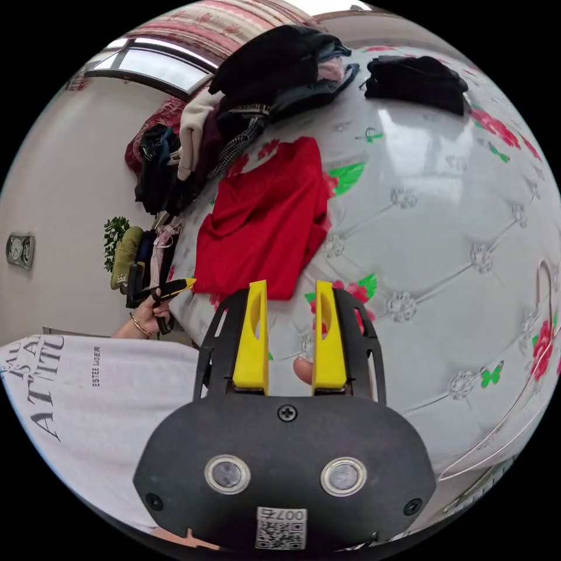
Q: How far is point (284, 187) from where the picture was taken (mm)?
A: 258 mm
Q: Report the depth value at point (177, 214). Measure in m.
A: 0.752 m
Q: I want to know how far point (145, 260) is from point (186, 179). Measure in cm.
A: 38.4 cm
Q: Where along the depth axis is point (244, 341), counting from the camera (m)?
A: 0.075 m
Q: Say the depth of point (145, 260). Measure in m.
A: 0.564 m
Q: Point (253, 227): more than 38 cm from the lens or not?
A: No
